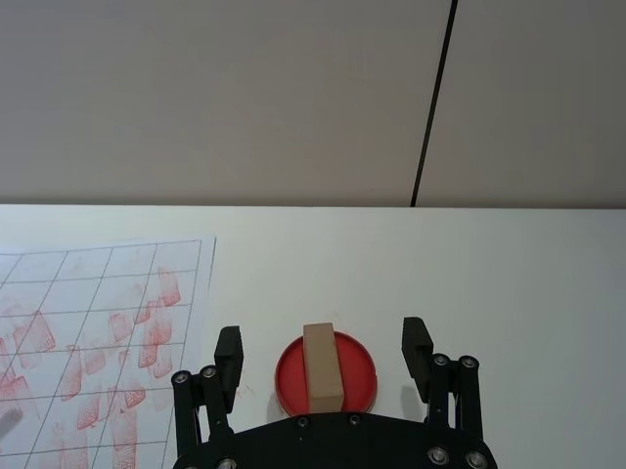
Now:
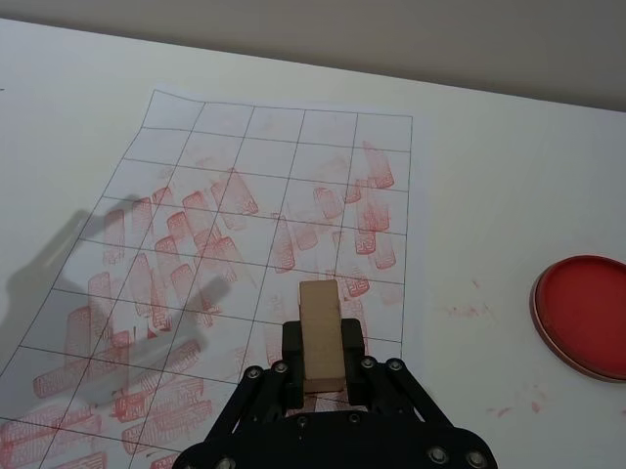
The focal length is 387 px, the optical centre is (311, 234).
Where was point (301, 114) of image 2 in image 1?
[108, 252]
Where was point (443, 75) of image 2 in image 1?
[232, 202]
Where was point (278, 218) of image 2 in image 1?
[72, 349]
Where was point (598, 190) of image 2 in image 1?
[343, 275]
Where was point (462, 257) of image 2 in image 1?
hidden
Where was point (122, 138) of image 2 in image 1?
out of view
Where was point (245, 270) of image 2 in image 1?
[32, 404]
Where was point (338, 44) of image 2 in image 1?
[143, 190]
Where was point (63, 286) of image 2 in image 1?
out of view
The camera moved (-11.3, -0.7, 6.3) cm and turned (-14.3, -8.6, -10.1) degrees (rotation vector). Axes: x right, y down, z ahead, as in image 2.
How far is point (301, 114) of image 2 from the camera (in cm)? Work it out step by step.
Same point in image 1: (108, 252)
Lens distortion: small
With the camera's turn undone = (108, 252) rotated by (14.3, 8.6, 10.1) degrees = (181, 126)
Shift in x = 181 - 301 = -120 px
Pixels from centre = 181 - 311 = -130 px
Depth = (focal length × move right - pixels from centre × move ahead) / shift = (387 × (-11.3) - (-130) × 6.3) / (-120) = (-4373.1 - (-819)) / (-120) = -3554.1 / (-120) = 29.6 cm
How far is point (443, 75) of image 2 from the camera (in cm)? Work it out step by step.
Same point in image 1: (232, 202)
Lens distortion: small
With the camera's turn undone = (232, 202) rotated by (14.3, 8.6, 10.1) degrees = (304, 93)
Shift in x = 304 - 443 = -139 px
Pixels from centre = 304 - 311 = -7 px
Depth = (focal length × move right - pixels from centre × move ahead) / shift = (387 × (-11.3) - (-7) × 6.3) / (-139) = (-4373.1 - (-44.1)) / (-139) = -4329 / (-139) = 31.1 cm
